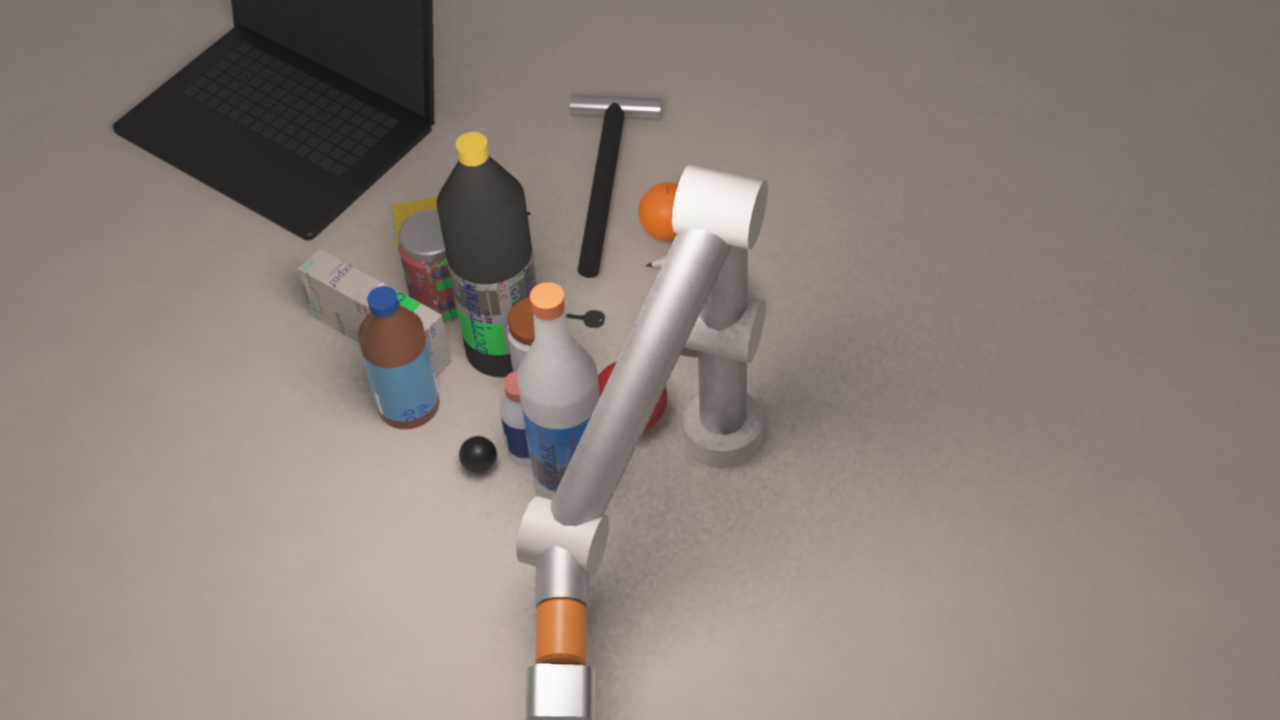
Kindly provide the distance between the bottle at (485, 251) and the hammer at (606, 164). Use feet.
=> 1.2
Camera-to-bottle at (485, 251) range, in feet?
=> 5.5
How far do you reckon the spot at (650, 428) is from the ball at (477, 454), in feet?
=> 0.6
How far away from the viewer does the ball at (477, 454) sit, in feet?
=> 5.7
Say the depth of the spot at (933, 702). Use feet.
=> 5.2
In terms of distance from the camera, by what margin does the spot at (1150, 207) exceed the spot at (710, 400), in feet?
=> 0.8
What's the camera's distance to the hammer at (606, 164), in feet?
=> 6.5
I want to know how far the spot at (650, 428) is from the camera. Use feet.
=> 5.8
